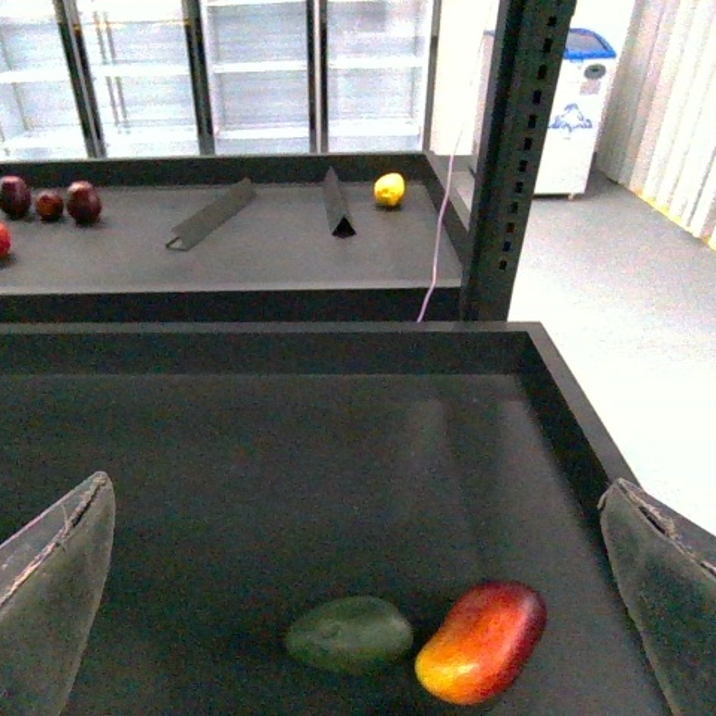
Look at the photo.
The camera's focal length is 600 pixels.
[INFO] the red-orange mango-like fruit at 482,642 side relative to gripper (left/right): right
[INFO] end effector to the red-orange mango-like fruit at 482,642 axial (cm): 20.3
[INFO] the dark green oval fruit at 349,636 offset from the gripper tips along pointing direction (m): 0.213
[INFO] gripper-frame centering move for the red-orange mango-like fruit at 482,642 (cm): right by 12.1; down by 33.1
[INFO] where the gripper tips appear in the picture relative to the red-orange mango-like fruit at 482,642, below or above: above
